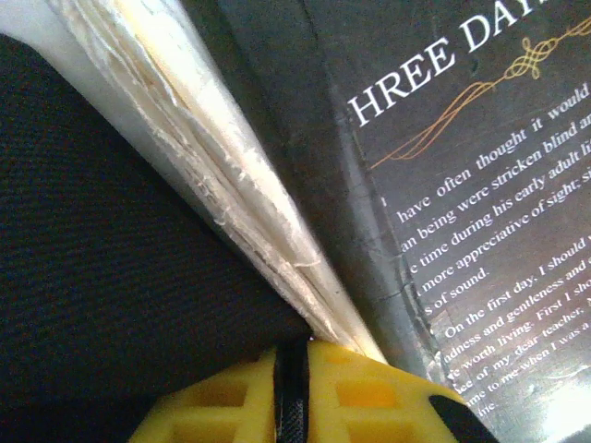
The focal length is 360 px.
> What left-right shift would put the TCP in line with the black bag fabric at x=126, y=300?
Lining my fingers up with the black bag fabric at x=126, y=300 takes a sideways move of 2.6 cm left.
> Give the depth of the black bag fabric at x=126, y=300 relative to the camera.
The z-distance from the camera to the black bag fabric at x=126, y=300 is 5.6 cm.
